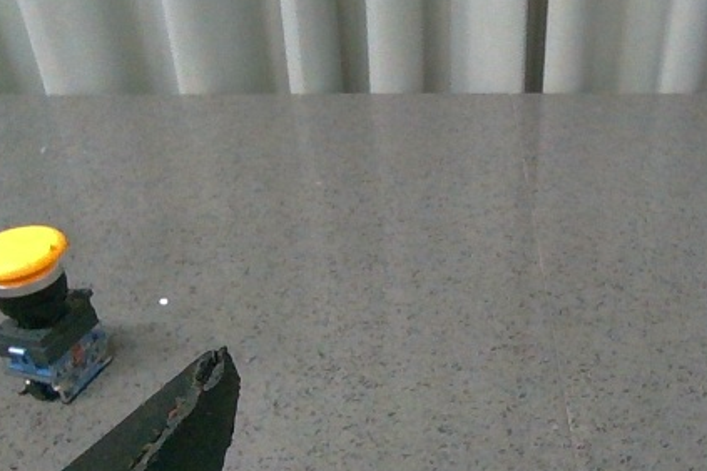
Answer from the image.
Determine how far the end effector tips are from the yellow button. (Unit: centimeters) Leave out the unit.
26.8

